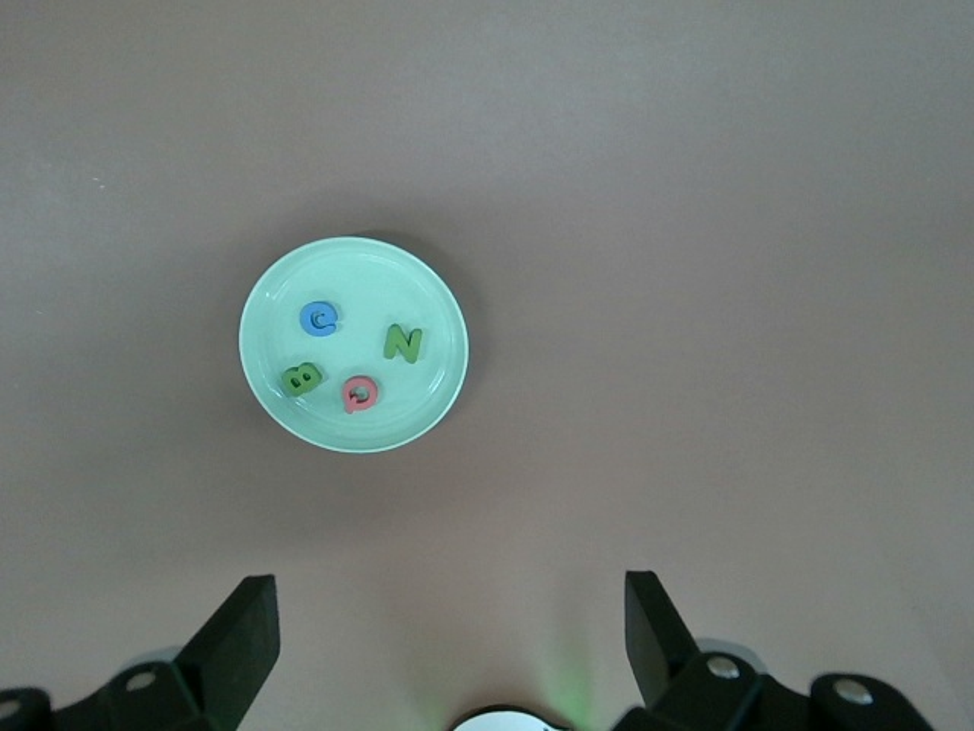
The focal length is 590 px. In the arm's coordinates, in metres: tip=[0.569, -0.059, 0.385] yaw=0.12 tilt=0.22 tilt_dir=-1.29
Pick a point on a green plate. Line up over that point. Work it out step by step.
Green plate: pixel (440, 296)
Where the gripper would land: (457, 300)
Error right in the picture: about -0.015 m
Error up in the picture: about 0.001 m
Picture right, in the arm's axes = (cos(yaw), sin(yaw)) = (cos(0.12), sin(0.12)) = (0.993, 0.120)
Picture up, in the arm's axes = (-sin(yaw), cos(yaw)) = (-0.120, 0.993)
Move = error right * picture right + error up * picture up = -0.015 * (0.993, 0.120) + 0.001 * (-0.120, 0.993) = (-0.015, -0.001) m
New position = tip + move = (0.569, -0.059) + (-0.015, -0.001) = (0.554, -0.060) m
Distance to move = sqrt((-0.015)^2 + (-0.001)^2) = 0.015 m
Already lined up (within 0.02 m)? 0.015 < 0.02, so yes
